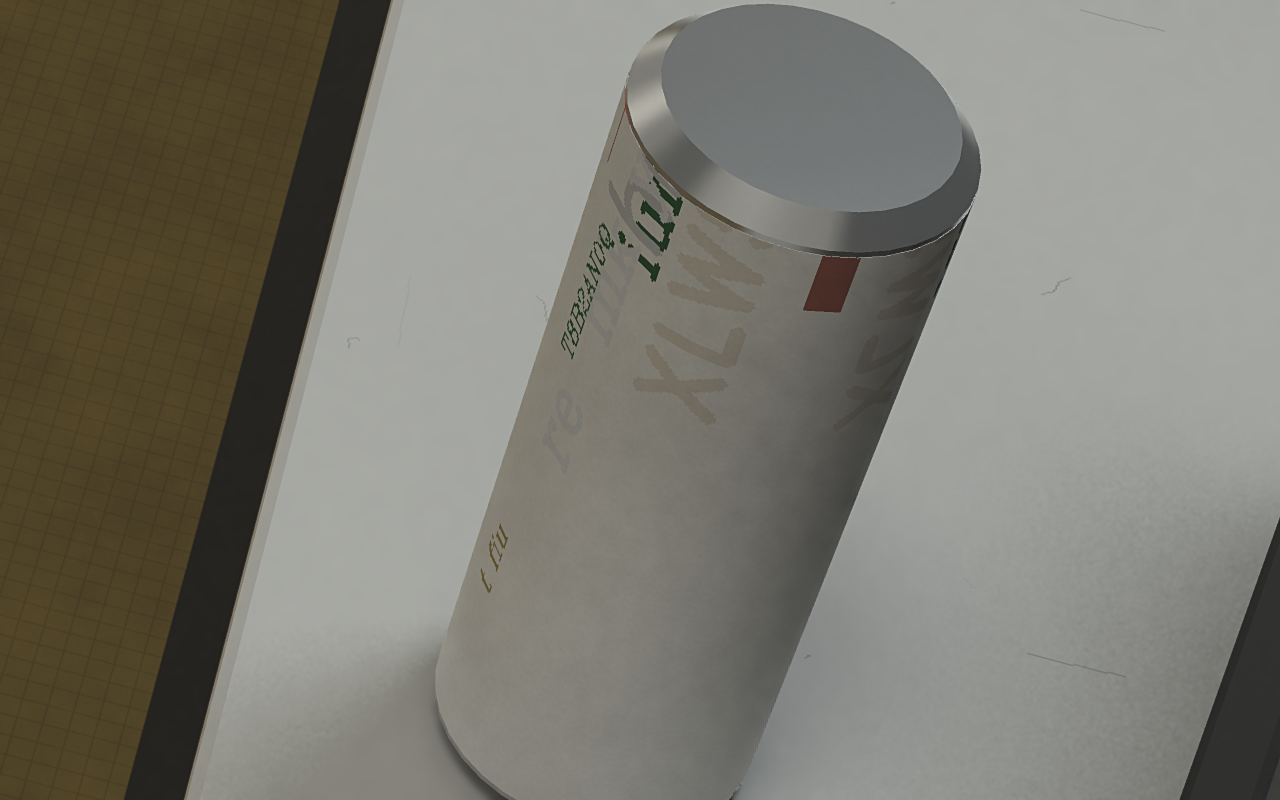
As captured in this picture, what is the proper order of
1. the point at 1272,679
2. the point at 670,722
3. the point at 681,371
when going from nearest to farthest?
the point at 1272,679
the point at 681,371
the point at 670,722

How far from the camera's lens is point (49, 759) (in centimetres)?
188.9

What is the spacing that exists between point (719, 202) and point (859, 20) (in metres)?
0.265

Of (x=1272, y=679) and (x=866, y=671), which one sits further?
(x=866, y=671)

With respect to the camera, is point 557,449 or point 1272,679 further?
point 557,449

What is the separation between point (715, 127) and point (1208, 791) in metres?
0.210

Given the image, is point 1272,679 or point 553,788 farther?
point 553,788

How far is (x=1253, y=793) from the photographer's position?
507mm

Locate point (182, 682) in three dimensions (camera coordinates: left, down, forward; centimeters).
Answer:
(12.9, 8.0, 138.7)

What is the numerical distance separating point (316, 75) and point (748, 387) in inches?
60.48

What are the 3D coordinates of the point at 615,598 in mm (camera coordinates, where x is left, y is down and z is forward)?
(4, 30, 737)

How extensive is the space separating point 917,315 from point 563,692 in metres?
0.088

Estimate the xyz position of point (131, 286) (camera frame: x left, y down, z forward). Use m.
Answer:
(0.217, -0.048, 2.093)

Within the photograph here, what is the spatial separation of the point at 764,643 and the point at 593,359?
60 millimetres

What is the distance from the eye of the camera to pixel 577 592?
0.739 metres

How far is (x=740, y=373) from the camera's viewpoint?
0.703 m

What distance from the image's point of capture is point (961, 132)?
27.86 inches

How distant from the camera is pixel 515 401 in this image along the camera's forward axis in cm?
84.4

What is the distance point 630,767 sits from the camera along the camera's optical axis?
29.91 inches

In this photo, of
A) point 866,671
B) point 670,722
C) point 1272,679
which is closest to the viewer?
point 1272,679

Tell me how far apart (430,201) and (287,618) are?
111 millimetres

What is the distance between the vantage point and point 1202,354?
899mm

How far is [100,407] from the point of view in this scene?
2.035 m
